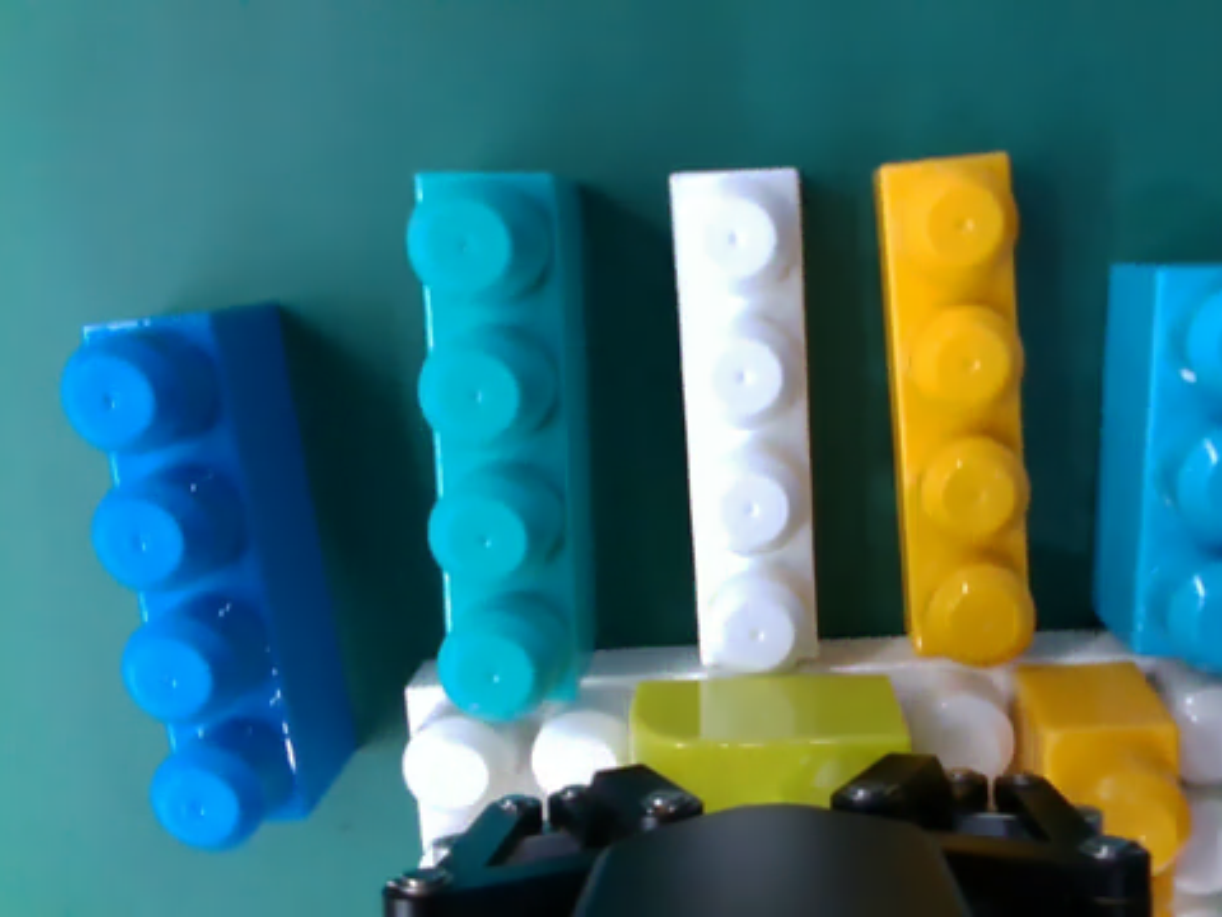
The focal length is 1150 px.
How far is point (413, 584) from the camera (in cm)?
32.0
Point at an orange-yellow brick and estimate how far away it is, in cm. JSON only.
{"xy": [948, 212], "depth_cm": 26.4}
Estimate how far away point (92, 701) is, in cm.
32.6
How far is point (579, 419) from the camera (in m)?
0.29
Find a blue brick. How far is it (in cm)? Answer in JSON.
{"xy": [176, 403], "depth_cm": 25.6}
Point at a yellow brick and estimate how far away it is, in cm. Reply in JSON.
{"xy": [754, 739], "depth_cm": 21.0}
